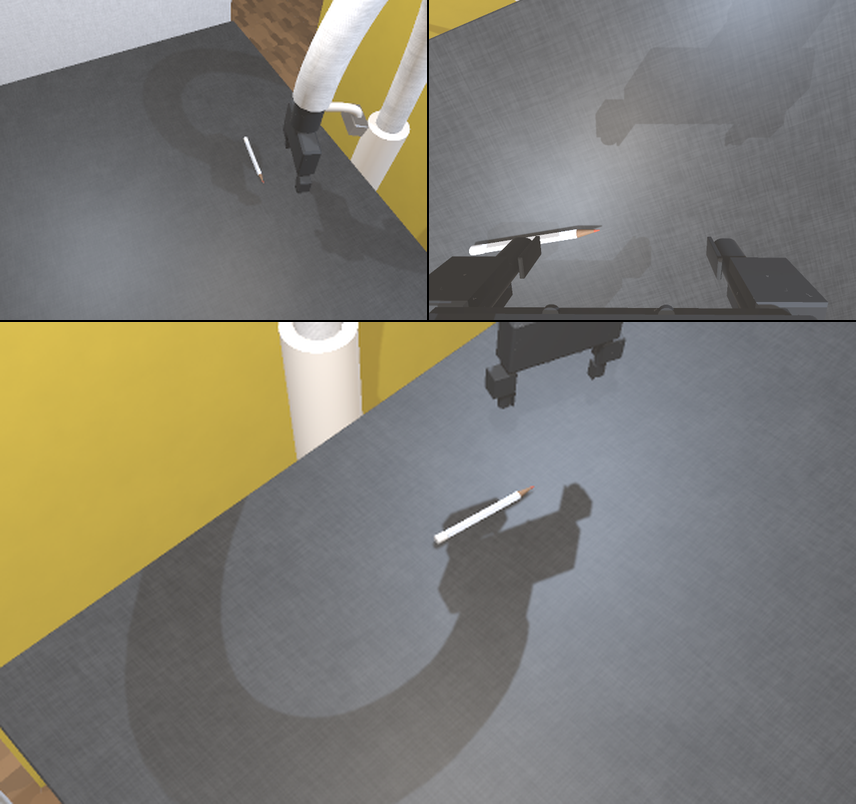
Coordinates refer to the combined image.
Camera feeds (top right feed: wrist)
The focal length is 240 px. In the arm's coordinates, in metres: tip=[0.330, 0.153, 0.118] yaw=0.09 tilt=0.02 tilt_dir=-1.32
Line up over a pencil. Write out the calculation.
Pencil: pixel (543, 237)
Where the gripper would land: (631, 186)
Gap right in the image ≈ -0.081 m
Gap up in the image ≈ -0.047 m
Image right, in the arm's axes = (cos(yaw), sin(yaw)) = (cos(0.09), sin(0.09)) = (0.996, 0.090)
Image up, in the arm's axes = (-sin(yaw), cos(yaw)) = (-0.090, 0.996)
Move = gap right × image right + gap up × image up = -0.081 × (0.996, 0.090) + (-0.047) × (-0.090, 0.996) = (-0.076, -0.054) m
Goal = tip + move = (0.330, 0.153) + (-0.076, -0.054) = (0.254, 0.099) m
Length of the move = √((-0.076)² + (-0.054)²) = 0.093 m
Already lined up (within 0.02 m)? 0.093 ≥ 0.02, so no
